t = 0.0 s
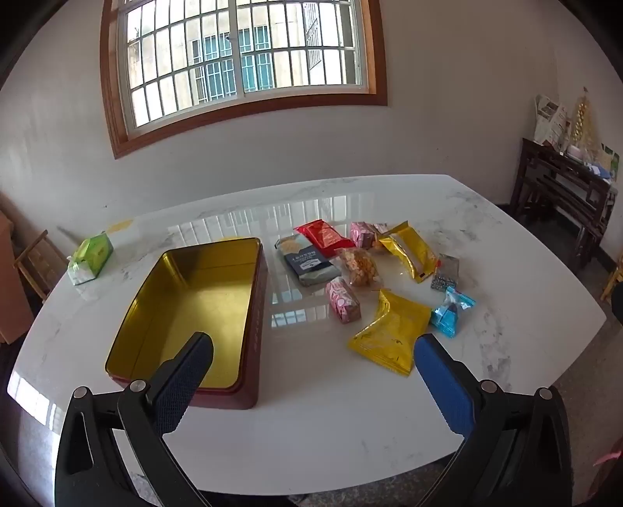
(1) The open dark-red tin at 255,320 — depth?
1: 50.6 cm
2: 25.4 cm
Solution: 2
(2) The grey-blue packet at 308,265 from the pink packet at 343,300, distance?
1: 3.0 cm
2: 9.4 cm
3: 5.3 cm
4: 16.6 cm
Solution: 2
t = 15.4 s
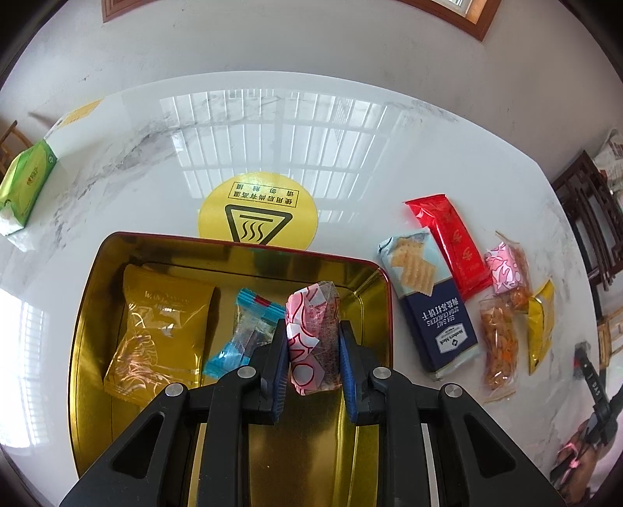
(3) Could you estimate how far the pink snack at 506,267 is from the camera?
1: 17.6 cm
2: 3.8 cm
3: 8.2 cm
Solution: 1
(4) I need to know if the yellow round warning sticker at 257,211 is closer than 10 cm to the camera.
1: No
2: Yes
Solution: 1
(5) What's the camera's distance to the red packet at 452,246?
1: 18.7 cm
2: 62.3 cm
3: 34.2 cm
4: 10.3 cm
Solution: 1
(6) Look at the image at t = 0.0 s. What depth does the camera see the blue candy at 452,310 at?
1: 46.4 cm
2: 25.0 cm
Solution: 2
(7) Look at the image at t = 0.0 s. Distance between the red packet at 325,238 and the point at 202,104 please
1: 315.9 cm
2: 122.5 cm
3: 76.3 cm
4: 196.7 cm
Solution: 2
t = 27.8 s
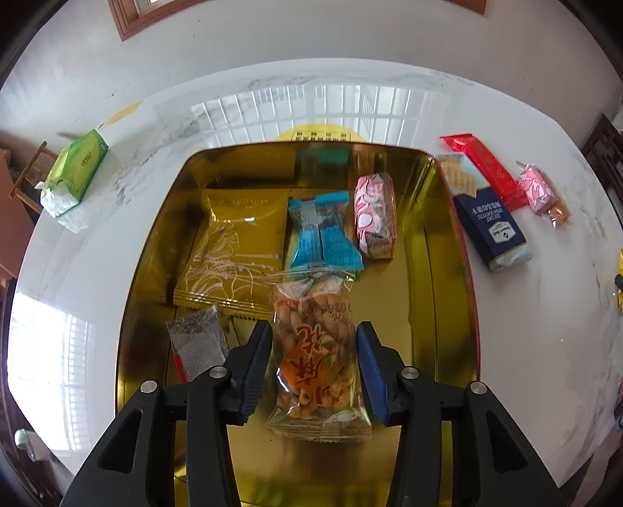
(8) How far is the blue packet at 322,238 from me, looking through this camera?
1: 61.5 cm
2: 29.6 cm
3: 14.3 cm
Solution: 3
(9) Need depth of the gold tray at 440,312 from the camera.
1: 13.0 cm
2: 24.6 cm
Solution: 1
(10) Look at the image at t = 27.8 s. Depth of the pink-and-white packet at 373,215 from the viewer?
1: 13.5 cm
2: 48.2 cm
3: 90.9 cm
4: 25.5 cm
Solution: 1
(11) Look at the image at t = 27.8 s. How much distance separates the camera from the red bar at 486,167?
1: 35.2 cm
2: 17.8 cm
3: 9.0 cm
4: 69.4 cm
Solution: 2
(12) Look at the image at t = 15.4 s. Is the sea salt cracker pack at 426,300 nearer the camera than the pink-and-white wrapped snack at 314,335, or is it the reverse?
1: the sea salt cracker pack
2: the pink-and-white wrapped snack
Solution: 2
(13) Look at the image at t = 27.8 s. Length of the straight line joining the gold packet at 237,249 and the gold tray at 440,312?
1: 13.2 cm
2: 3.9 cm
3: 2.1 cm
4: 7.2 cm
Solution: 1
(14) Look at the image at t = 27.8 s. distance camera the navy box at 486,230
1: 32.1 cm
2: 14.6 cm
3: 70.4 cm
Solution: 2
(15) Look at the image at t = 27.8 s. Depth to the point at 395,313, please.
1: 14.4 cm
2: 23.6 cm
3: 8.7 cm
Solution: 1
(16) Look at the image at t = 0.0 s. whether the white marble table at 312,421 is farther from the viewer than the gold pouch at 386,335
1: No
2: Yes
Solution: 1
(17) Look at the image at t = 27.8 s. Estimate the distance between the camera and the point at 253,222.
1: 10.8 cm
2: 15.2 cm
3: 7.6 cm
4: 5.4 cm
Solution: 2
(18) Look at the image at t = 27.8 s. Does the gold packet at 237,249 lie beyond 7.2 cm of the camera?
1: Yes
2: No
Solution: 1
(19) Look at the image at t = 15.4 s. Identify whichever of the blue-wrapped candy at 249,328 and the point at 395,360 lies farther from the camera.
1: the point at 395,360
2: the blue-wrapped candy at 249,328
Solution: 1
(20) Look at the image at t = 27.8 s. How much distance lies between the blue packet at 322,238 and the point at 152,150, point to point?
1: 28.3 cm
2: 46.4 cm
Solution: 1
